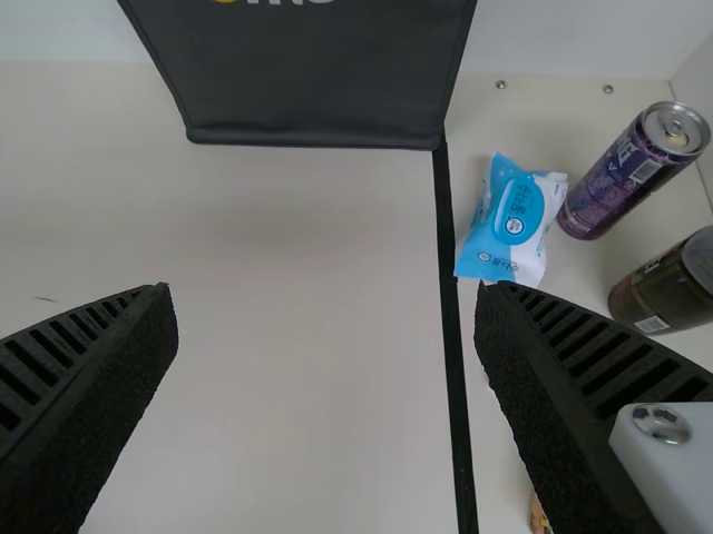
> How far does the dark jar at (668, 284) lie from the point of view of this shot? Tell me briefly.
It's about 14.5 inches away.
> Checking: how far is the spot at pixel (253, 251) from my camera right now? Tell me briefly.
The depth is 18.3 inches.
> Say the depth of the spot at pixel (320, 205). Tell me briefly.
About 19.2 inches.
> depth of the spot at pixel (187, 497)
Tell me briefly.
Somewhere near 14.7 inches.
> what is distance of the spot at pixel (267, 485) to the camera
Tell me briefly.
Estimated at 15.0 inches.
